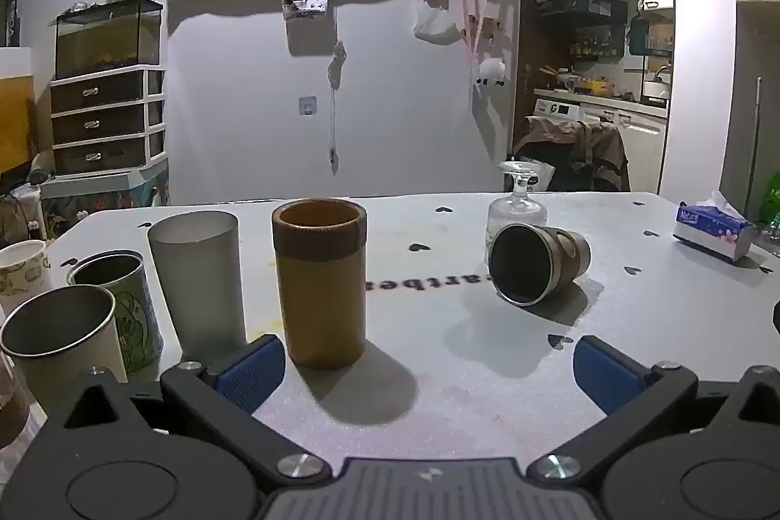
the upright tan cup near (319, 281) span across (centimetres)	6.8
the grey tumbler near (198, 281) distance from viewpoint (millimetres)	300
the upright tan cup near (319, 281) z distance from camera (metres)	0.310
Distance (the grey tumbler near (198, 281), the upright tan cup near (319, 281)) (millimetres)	97
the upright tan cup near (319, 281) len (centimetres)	13.9
